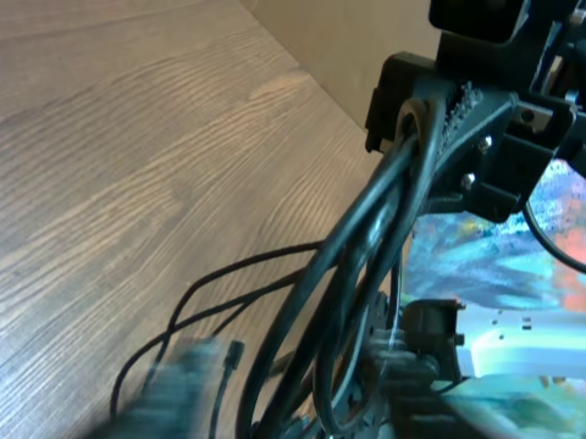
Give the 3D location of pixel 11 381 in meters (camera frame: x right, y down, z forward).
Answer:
(-0.223, 0.128, 0.314)

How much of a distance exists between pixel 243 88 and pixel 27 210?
1.424 feet

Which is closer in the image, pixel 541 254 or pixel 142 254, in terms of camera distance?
pixel 142 254

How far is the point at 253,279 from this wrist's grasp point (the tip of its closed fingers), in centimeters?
42.2

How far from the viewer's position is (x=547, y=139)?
0.199 meters

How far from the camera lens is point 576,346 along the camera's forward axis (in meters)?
0.358

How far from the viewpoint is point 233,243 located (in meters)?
0.522

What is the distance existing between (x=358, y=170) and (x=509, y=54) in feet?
2.087

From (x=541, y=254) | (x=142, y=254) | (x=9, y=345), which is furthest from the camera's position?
(x=541, y=254)

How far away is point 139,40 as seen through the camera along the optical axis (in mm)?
606

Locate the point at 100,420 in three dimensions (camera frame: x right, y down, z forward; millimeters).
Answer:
(-28, 30, 58)

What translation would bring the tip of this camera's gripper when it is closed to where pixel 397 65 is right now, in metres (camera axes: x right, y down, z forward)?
(0.057, -0.119, 0.121)

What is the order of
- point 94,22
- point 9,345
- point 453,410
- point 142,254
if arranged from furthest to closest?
point 94,22 → point 142,254 → point 9,345 → point 453,410

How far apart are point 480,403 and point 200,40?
4.369 feet

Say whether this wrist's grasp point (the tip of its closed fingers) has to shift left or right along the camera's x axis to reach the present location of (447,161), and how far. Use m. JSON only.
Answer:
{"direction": "right", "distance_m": 0.067}

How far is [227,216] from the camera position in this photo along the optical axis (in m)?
0.539

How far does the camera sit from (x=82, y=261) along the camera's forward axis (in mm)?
393

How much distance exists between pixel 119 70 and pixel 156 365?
40.0 centimetres

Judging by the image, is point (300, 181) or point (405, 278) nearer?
point (300, 181)

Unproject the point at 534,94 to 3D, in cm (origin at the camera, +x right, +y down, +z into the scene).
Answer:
(12.1, -6.3, 19.6)

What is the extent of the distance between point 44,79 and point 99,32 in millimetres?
138

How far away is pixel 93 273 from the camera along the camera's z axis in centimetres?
39.3

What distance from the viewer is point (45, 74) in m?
0.474

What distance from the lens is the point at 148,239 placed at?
45.0 cm

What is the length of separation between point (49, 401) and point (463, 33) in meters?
0.392

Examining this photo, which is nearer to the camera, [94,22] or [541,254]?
[94,22]

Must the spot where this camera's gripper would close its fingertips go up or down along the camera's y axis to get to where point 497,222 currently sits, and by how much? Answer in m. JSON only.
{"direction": "up", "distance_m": 0.032}
